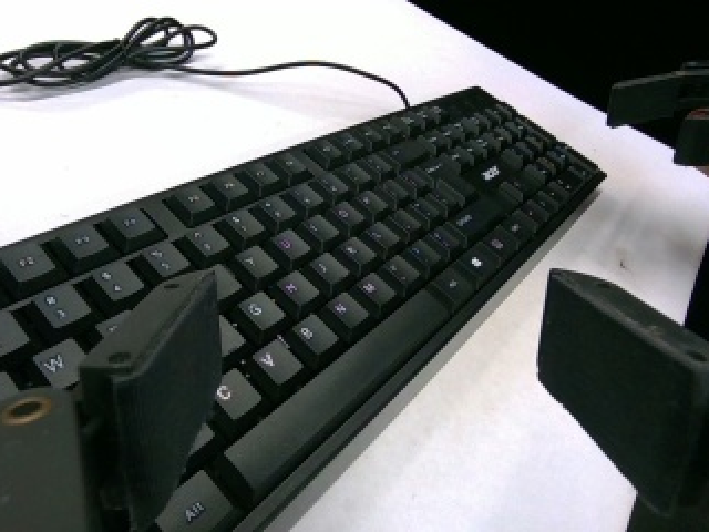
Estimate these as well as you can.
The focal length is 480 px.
how far away is the spot at (446, 280) from the camera in this shot
(Unit: mm) No need to be exact. Answer: Approx. 219 mm
What's the depth of the spot at (96, 293) in this frame? (Unit: mm) No need to be exact. Answer: Approx. 159 mm
Can you tell how far the spot at (142, 406) is from the camera? (Unit: mm) No need to be exact. Answer: Approx. 65 mm
Now find how far the spot at (284, 375) is from the spot at (588, 242). (Unit: mm) No need to be exact. Answer: Approx. 244 mm
